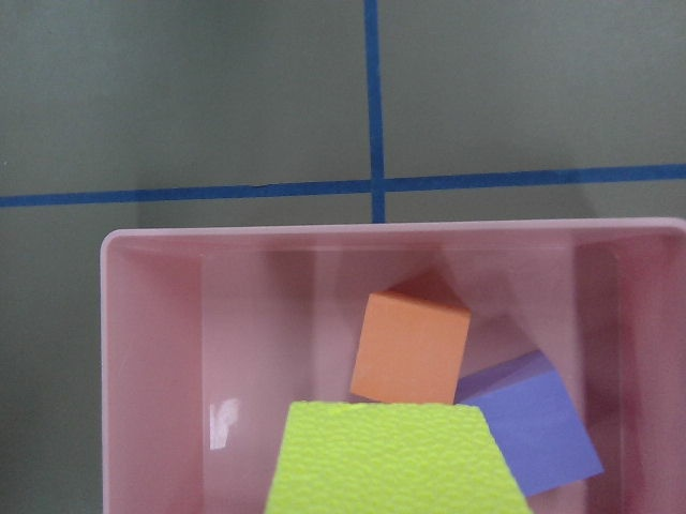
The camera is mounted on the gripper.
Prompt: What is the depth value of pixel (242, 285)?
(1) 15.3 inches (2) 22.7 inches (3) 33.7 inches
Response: 1

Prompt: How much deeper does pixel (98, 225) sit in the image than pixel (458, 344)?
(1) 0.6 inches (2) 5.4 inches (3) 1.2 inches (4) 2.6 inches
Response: 2

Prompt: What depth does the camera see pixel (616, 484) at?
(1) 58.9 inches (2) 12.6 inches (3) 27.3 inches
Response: 2

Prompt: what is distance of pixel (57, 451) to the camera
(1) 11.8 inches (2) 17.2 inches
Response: 2

